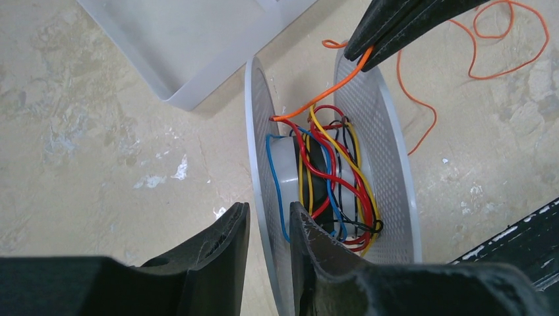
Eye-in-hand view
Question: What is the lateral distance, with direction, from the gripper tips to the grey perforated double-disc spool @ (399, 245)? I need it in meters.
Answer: 0.071 m right.

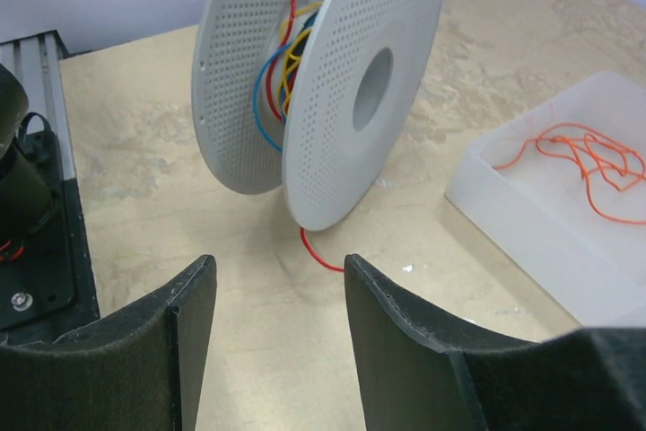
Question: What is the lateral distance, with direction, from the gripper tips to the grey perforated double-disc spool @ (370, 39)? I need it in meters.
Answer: 0.045 m right.

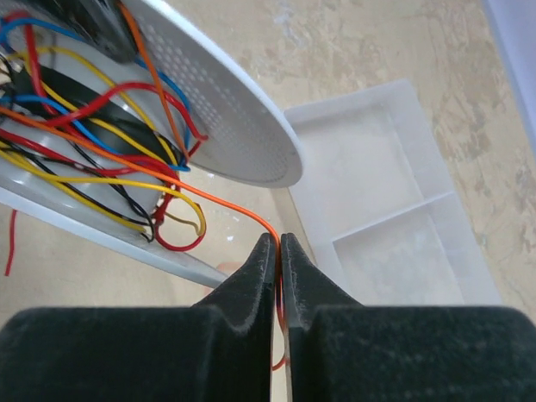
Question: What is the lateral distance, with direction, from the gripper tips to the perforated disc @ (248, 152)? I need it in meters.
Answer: 0.014 m left.

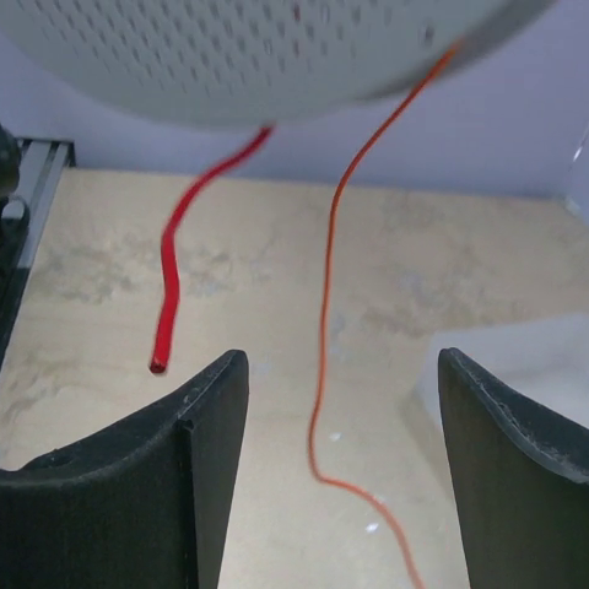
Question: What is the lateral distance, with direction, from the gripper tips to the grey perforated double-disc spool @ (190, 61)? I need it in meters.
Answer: 0.033 m left.

